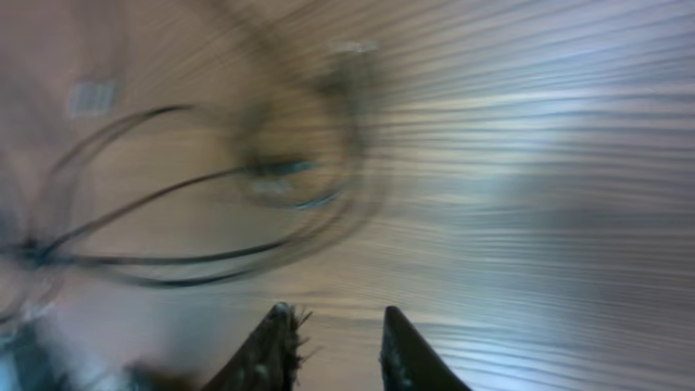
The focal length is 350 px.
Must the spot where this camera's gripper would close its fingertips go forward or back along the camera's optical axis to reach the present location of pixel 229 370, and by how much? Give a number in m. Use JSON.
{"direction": "back", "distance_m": 0.034}

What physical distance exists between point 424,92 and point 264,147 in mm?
173

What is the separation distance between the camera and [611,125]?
0.658ft

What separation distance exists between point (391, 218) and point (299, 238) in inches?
4.20

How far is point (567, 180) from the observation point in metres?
0.217

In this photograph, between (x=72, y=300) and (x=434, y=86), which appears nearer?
(x=434, y=86)

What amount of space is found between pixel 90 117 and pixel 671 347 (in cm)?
73.2

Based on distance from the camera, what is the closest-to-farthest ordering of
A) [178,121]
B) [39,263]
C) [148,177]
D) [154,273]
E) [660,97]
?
[660,97] → [178,121] → [148,177] → [154,273] → [39,263]

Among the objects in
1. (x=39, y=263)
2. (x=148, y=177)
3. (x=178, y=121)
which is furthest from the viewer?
(x=39, y=263)

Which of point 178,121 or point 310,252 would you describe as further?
point 178,121

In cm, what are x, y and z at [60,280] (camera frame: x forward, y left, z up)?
(78.2, 63.7, -19.5)

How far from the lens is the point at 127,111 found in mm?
496

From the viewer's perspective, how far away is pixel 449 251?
0.879ft

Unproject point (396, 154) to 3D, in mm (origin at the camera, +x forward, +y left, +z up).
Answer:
(278, -41, 31)

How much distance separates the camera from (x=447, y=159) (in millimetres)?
256

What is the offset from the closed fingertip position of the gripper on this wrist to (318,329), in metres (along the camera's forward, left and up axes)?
(0.264, 0.026, -0.104)

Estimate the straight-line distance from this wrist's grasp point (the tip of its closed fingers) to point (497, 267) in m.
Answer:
0.190

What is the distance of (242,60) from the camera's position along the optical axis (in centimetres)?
35.5

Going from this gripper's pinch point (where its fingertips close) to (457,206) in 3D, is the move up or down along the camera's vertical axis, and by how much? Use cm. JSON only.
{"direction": "up", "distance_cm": 2.5}

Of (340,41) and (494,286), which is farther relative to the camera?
(340,41)

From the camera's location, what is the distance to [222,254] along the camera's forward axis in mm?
429

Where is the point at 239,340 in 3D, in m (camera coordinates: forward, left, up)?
(0.439, 0.131, -0.183)

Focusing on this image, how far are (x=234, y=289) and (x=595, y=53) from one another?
0.408 m

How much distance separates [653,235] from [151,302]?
2.026 feet

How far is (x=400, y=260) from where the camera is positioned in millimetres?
292

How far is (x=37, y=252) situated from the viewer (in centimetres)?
81.2

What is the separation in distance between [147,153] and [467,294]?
0.447 metres
